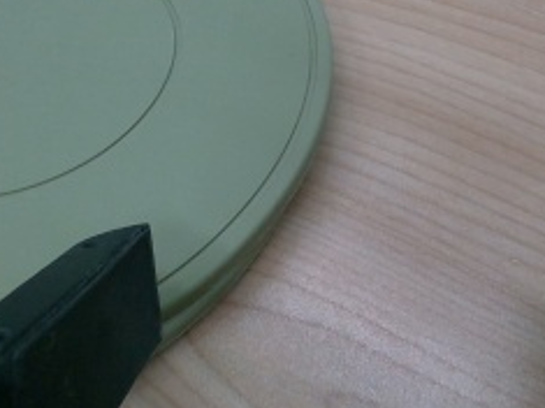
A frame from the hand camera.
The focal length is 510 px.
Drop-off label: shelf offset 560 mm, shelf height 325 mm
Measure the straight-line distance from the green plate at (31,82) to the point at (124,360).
around 73 millimetres
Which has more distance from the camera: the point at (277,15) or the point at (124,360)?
the point at (277,15)
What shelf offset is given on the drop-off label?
560 mm
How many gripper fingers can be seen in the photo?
One gripper finger can be seen.
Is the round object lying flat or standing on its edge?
Lying flat
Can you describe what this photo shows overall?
A round, dull green object with thin circular lines on its surface rests on a light wood-grain surface. Only part of it is in view, at the upper left. A dark gripper finger reaches in from the lower left corner.
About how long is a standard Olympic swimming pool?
50 metres
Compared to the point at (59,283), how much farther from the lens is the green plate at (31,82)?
around 52 millimetres
